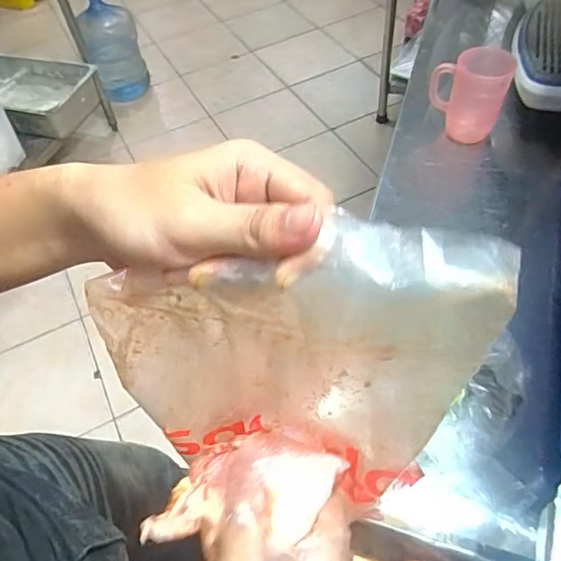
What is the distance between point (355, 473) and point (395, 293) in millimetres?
159

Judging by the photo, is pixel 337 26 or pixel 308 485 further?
pixel 337 26

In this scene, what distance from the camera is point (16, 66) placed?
2.10m

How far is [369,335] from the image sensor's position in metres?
0.21

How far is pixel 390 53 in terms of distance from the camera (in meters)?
2.10

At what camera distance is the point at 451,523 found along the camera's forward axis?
1.390 ft

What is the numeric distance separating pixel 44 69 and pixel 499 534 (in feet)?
7.70

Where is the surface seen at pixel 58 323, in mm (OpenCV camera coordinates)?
(-720, 141, 1626)

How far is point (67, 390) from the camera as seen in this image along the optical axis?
1481 millimetres

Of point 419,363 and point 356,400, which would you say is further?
point 356,400

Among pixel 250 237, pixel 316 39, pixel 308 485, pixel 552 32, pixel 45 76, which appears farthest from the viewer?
pixel 316 39

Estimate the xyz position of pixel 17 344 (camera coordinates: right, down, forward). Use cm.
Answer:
(-84.1, 20.3, 160.0)

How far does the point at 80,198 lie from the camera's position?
226 millimetres

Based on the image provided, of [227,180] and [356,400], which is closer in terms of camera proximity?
[227,180]

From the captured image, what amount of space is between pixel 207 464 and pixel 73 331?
1432 millimetres

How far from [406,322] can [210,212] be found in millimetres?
90

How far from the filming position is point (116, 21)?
214.8cm

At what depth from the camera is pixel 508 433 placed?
1.620ft

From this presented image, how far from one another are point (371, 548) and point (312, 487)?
0.19 metres

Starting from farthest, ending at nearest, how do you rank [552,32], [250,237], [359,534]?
1. [552,32]
2. [359,534]
3. [250,237]

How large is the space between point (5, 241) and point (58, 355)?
1428 mm

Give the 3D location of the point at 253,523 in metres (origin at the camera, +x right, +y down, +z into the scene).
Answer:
(-0.014, 0.125, 0.258)

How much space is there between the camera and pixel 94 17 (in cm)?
208.4
